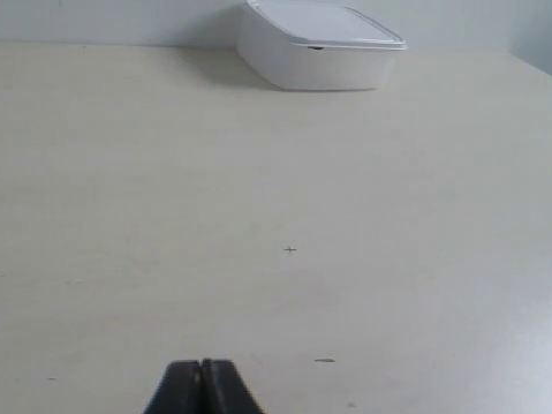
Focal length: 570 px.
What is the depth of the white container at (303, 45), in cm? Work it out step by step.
True size ≈ 19.3 cm
Edge pixels: (239, 41), (399, 52)
Apparent size = sqrt((399 - 239)^2 + (52 - 41)^2) = 160 px
Depth = focal length * true size / apparent size = 570 * 19.3 / 160 = 68.8 cm
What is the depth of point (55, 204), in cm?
41.6
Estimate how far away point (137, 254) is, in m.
0.392
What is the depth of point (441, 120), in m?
0.692
